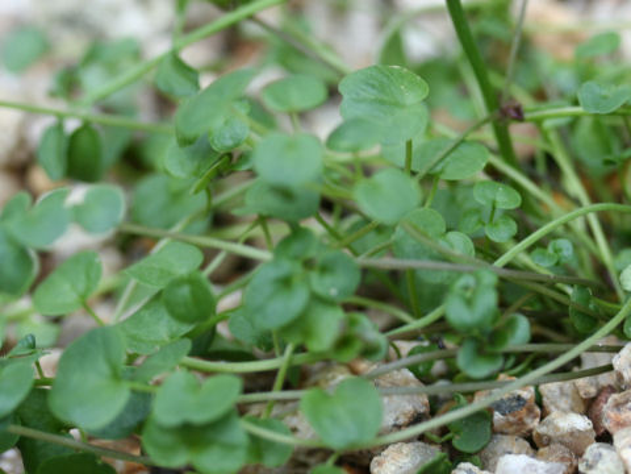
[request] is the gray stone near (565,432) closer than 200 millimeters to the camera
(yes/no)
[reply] Yes
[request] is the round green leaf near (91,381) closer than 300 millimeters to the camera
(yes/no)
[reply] Yes
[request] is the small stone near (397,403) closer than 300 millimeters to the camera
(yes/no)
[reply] Yes
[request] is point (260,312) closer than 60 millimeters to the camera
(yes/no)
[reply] No
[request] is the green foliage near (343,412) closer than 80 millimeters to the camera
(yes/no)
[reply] No
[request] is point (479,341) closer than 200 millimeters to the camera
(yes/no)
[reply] Yes
